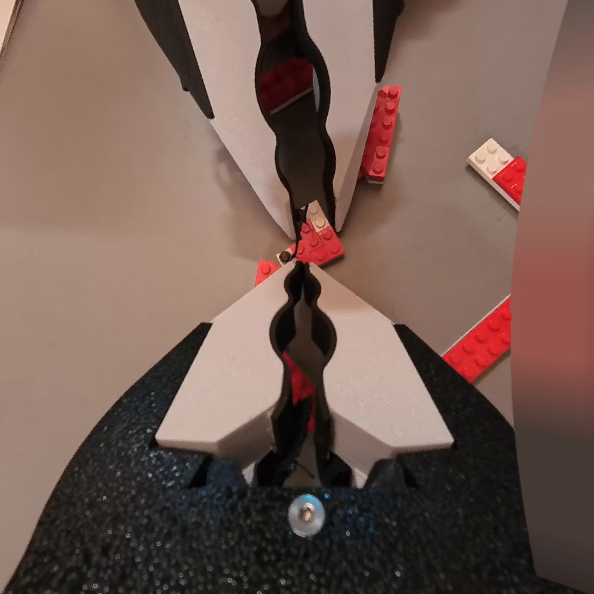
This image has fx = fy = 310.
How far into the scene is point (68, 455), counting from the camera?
165mm
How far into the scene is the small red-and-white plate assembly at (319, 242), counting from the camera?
160mm
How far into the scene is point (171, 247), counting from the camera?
178mm
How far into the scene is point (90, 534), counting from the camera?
51mm
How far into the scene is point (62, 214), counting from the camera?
188mm
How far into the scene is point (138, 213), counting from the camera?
183mm
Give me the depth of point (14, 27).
213mm
